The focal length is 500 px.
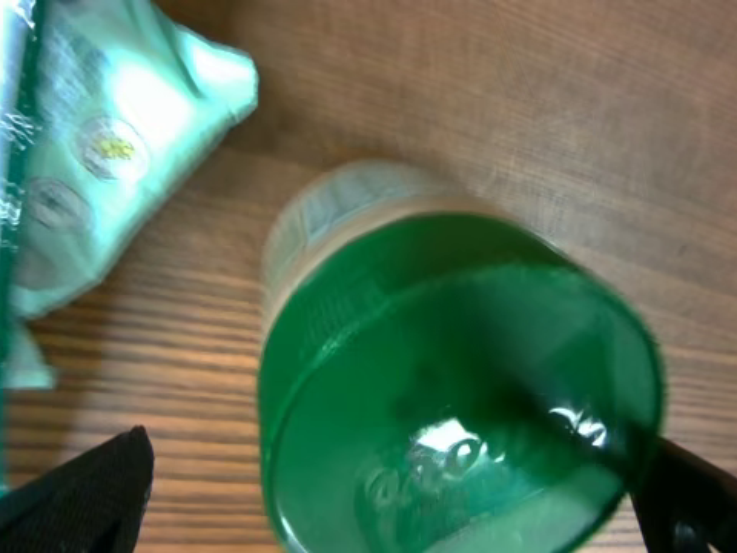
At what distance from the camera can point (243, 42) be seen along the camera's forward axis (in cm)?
12.3

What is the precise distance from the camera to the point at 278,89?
0.13 metres

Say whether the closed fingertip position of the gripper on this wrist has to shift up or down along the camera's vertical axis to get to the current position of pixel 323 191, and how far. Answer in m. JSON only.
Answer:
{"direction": "up", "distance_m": 0.058}

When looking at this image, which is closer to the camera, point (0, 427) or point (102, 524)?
point (102, 524)

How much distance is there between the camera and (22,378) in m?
0.13

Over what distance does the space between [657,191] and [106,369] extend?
18.1 centimetres

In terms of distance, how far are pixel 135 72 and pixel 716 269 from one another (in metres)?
0.19

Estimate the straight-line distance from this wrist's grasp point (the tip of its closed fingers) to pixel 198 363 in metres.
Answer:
0.08

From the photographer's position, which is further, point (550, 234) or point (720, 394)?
point (720, 394)

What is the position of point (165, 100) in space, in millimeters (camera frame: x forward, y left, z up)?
(100, 40, 35)

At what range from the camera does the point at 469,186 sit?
0.15 meters

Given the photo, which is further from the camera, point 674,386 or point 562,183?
point 674,386

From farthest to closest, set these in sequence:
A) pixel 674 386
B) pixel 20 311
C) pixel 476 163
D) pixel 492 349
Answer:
pixel 674 386, pixel 476 163, pixel 20 311, pixel 492 349

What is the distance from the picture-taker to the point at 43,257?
110 mm

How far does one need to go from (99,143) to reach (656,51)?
150 mm

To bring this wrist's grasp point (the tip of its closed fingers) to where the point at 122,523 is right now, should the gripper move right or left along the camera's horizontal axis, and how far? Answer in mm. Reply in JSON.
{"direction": "left", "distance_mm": 47}

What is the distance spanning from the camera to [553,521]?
0.277 feet

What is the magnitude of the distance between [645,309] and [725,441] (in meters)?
0.09

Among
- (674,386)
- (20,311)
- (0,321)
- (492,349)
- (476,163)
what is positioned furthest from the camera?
(674,386)

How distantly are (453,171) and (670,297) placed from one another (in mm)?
99

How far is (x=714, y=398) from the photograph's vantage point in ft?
0.66

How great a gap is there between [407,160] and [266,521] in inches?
5.40

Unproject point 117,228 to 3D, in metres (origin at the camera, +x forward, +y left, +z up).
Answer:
(0.113, 0.056, 0.011)

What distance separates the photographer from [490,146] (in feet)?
0.47

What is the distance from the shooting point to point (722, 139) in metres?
0.16

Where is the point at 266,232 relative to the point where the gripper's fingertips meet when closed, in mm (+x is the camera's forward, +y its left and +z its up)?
(47, 33, 47)

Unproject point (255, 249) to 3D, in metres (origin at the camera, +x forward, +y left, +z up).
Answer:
(0.143, 0.032, 0.008)
